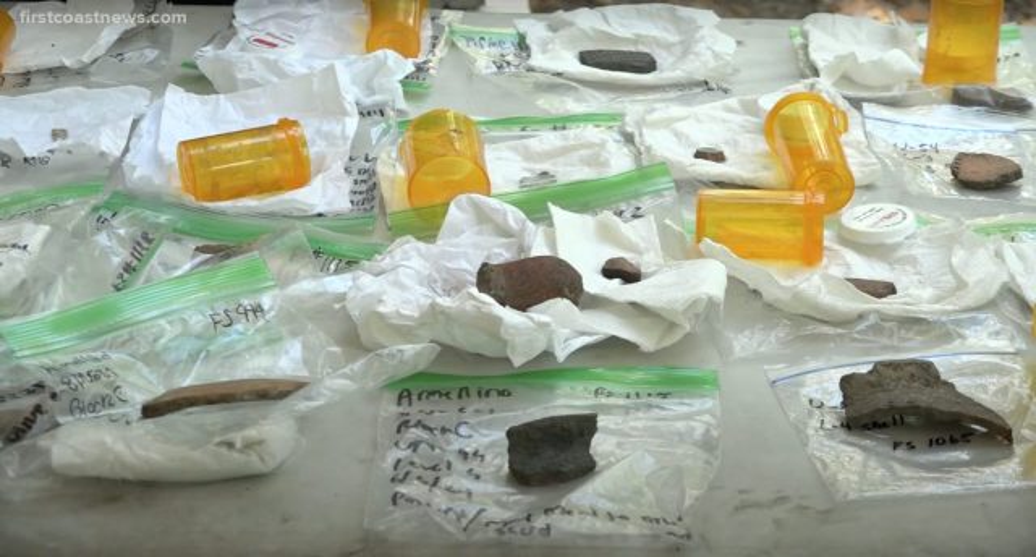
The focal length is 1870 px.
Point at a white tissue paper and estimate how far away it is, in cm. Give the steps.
Location: (547, 326)
Edge pixels: (350, 290), (726, 284)
Span in the image = sqrt((726 - 350)**2 + (290 - 284)**2) = 376 px
True span ~ 16.8 cm
Distance = focal length * true span / span in the image = 1870 * 16.8 / 376 = 83.6 cm
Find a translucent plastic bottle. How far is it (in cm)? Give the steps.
Location: (245, 162)
Edge pixels: (180, 174), (308, 153)
Span in the image = sqrt((308 - 180)**2 + (174 - 153)**2) = 130 px
True span ~ 6.6 cm
Distance = focal length * true span / span in the image = 1870 * 6.6 / 130 = 94.9 cm
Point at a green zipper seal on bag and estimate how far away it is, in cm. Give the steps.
Location: (577, 378)
Edge pixels: (386, 387), (716, 378)
Span in the image = sqrt((716 - 386)**2 + (387 - 378)**2) = 330 px
True span ~ 14.3 cm
Distance = focal length * true span / span in the image = 1870 * 14.3 / 330 = 81.0 cm
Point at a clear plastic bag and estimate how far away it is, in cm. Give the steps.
Location: (583, 510)
Edge pixels: (376, 468), (716, 446)
Span in the image = sqrt((716 - 376)**2 + (468 - 446)**2) = 341 px
True span ~ 13.9 cm
Distance = focal length * true span / span in the image = 1870 * 13.9 / 341 = 76.2 cm
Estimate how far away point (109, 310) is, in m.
0.808
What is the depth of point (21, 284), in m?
0.850
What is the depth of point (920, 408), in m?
0.768
